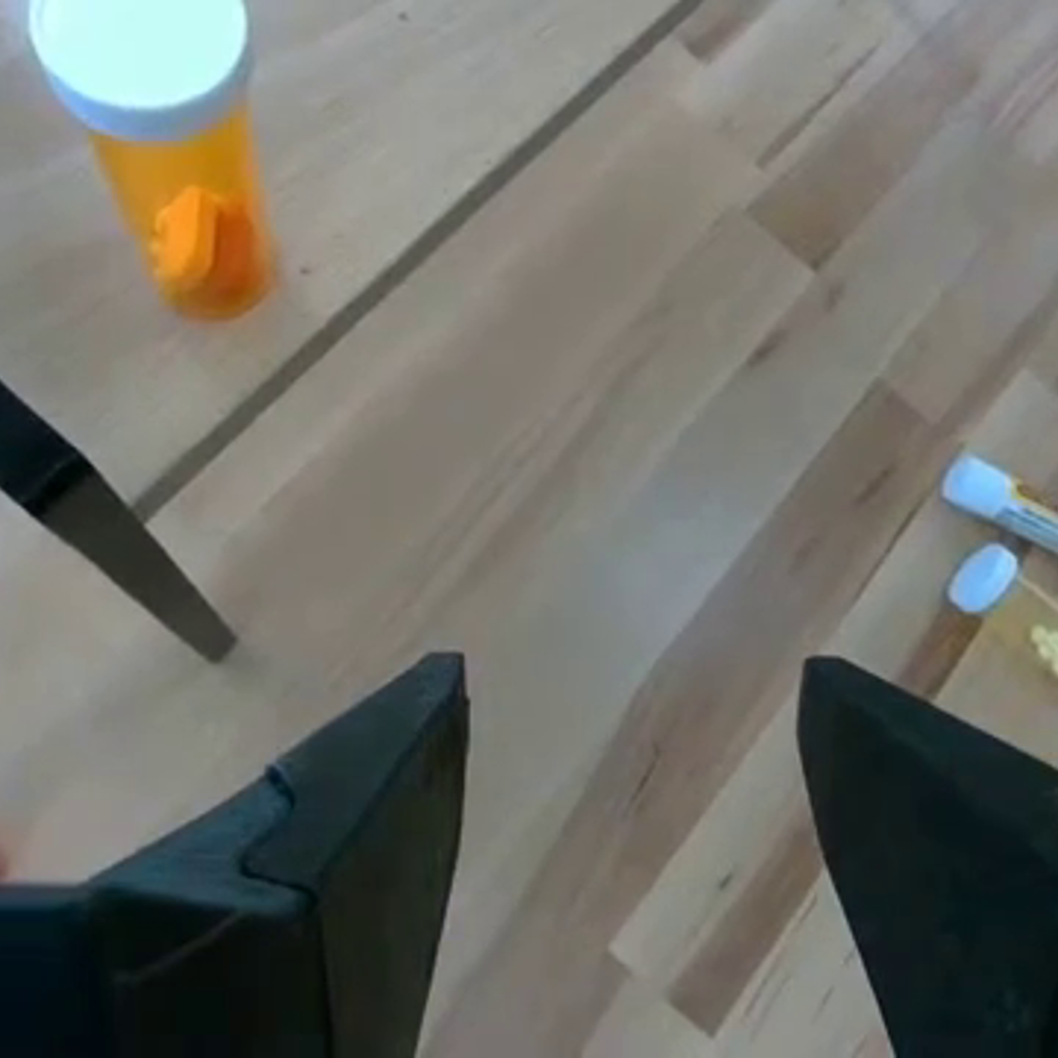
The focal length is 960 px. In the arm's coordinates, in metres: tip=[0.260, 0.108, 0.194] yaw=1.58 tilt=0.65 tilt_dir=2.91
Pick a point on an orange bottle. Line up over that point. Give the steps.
Orange bottle: at (142, 57)
Going straight down, the gripper lands at: (480, 771)
Offset right in the picture ≈ -0.064 m
Offset up in the picture ≈ 0.079 m
Picture right, in the arm's axes = (cos(yaw), sin(yaw)) = (cos(1.58), sin(1.58)) = (-0.009, 1.000)
Picture up, in the arm's axes = (-sin(yaw), cos(yaw)) = (-1.000, -0.009)
Move = offset right × picture right + offset up × picture up = -0.064 × (-0.009, 1.000) + 0.079 × (-1.000, -0.009) = (-0.078, -0.065) m
New position = tip + move = (0.260, 0.108) + (-0.078, -0.065) = (0.182, 0.043) m
Length of the move = √((-0.078)² + (-0.065)²) = 0.102 m
Lined up to begin with (within 0.02 m)? 0.102 ≥ 0.02, so no
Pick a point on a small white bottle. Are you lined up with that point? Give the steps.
Small white bottle: at (985, 495)
Going straight down, the gripper lands at: (480, 771)
Offset right in the picture ≈ 0.187 m
Offset up in the picture ≈ 0.101 m
Picture right, in the arm's axes = (cos(yaw), sin(yaw)) = (cos(1.58), sin(1.58)) = (-0.009, 1.000)
Picture up, in the arm's axes = (-sin(yaw), cos(yaw)) = (-1.000, -0.009)
Move = offset right × picture right + offset up × picture up = 0.187 × (-0.009, 1.000) + 0.101 × (-1.000, -0.009) = (-0.103, 0.186) m
New position = tip + move = (0.260, 0.108) + (-0.103, 0.186) = (0.157, 0.294) m
Length of the move = √((-0.103)² + 0.186²) = 0.213 m
Lined up (within 0.02 m)? 0.213 ≥ 0.02, so no
